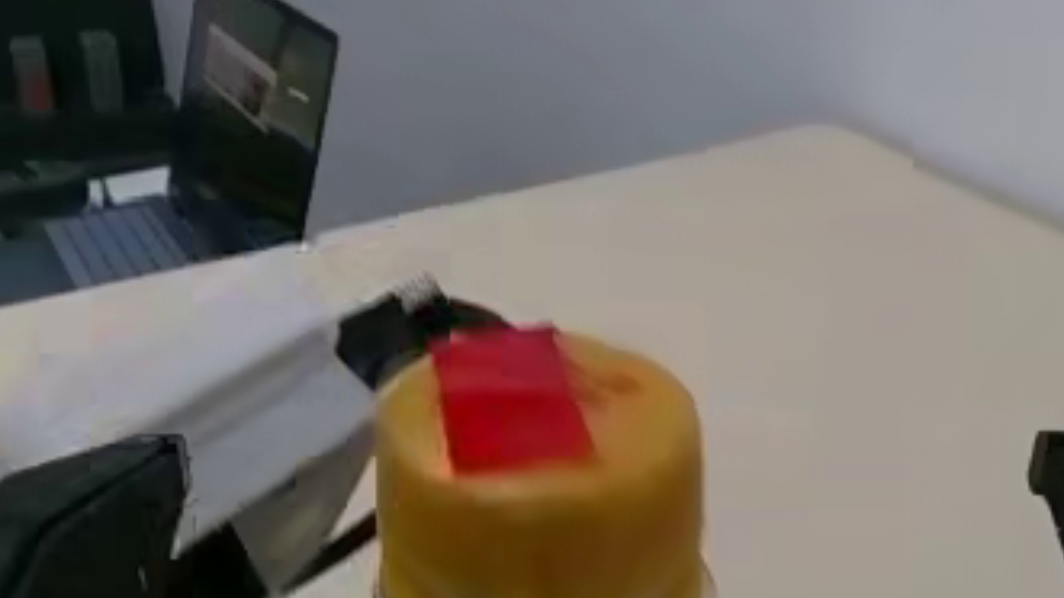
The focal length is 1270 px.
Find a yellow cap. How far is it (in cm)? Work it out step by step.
Position in the image: (541, 580)
Edge pixels: (381, 523), (702, 513)
Size in the image = sqrt((702 - 381)^2 + (523 - 513)^2) = 321 px
Real size ≈ 2.4 cm
Distance = focal length * real size / size in the image = 1270 * 2.4 / 321 = 9.5 cm
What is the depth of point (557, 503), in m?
0.09
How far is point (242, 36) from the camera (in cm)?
89.7
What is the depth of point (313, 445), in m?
0.15
